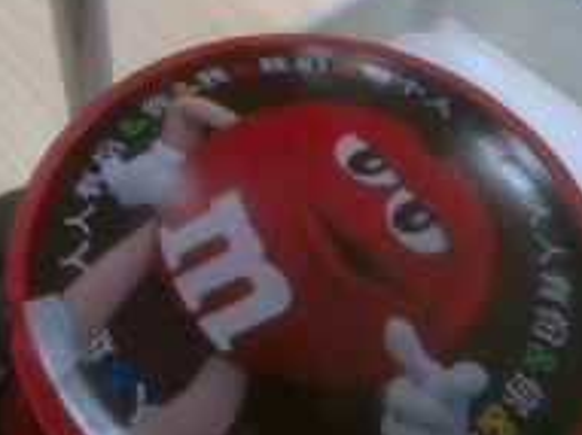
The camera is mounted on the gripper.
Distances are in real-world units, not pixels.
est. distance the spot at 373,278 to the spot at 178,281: 0.021 meters
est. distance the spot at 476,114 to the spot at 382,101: 0.012 meters
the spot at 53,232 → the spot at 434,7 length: 0.224 meters
